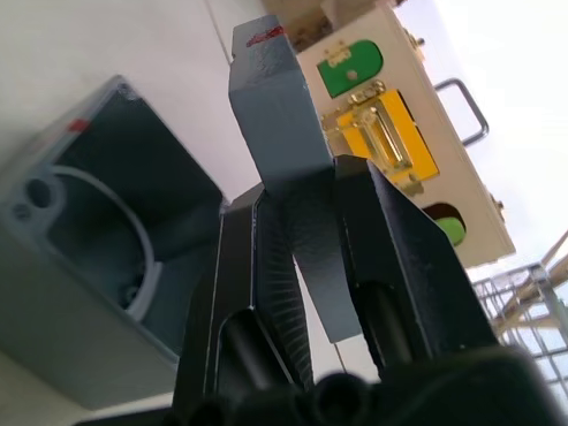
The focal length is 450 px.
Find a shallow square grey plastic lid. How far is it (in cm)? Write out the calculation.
Pixel: (275, 106)
Opposite edges: (267, 191), (332, 168)
Apparent size = sqrt((332 - 267)^2 + (191 - 168)^2) = 69 px
True size: about 1.4 cm
Distance = focal length * true size / apparent size = 450 * 1.4 / 69 = 9.1 cm
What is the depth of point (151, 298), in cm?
16.4
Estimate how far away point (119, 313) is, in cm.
10.4
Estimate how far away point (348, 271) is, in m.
0.062
